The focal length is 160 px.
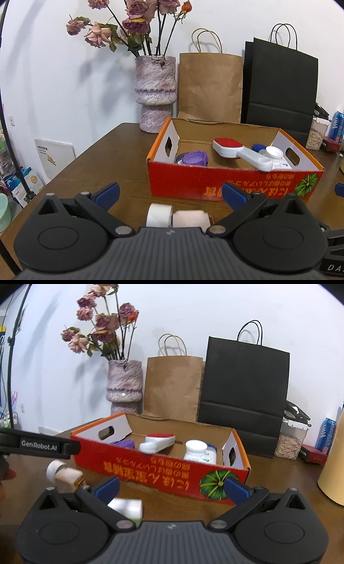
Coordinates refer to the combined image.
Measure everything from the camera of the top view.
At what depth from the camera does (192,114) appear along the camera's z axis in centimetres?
51.8

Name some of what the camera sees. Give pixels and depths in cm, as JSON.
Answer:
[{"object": "black paper bag", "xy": [279, 85], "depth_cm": 37.7}, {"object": "brown paper bag", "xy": [210, 85], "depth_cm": 46.4}, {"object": "red cardboard box", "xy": [184, 181], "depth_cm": 23.4}, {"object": "white jar", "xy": [272, 153], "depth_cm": 27.5}, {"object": "white cap", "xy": [159, 216], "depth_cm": 17.0}, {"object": "purple lid", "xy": [193, 158], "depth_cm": 32.7}]

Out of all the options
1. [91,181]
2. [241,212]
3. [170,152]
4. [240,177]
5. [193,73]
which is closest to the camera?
[241,212]

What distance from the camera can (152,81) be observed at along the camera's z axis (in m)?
0.430

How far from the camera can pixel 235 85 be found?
17.55 inches

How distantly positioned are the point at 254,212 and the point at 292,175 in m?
0.204

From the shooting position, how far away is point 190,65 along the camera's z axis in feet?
1.547

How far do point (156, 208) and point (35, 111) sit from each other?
1037 mm

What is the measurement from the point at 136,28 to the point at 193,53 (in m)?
0.207

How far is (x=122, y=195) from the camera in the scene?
259 mm

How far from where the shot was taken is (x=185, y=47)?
0.484 m

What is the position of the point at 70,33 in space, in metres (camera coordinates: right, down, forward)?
(-0.336, -0.367, 0.362)

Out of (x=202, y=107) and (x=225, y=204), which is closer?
(x=225, y=204)

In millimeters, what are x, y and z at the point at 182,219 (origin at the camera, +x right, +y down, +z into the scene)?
(13, 88, 171)

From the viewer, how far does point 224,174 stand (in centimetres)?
21.8

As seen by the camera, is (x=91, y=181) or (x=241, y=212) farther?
(x=91, y=181)

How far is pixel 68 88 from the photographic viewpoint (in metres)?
0.628

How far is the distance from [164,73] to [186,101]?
12.7cm
